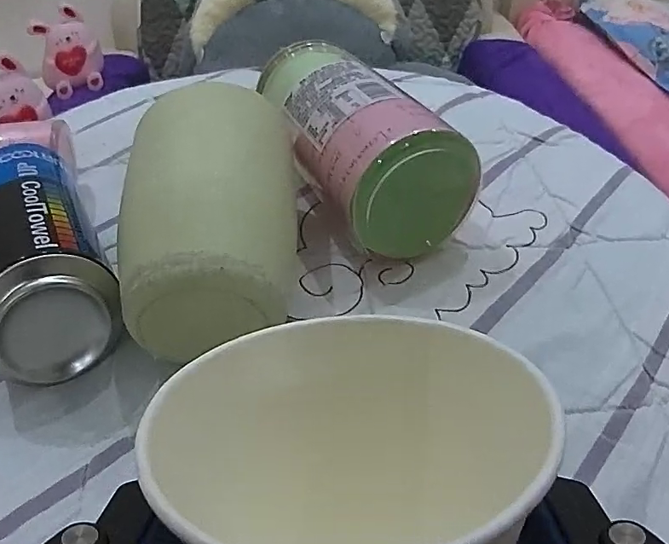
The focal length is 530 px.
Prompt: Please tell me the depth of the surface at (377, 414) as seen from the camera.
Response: 9.4 cm

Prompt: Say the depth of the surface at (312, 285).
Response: 22.8 cm

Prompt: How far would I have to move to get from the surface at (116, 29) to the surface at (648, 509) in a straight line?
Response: 110.7 cm

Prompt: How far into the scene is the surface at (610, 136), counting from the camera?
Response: 65.1 cm

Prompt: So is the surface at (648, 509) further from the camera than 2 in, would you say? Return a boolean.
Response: true

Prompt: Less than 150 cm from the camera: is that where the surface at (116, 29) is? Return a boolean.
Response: true

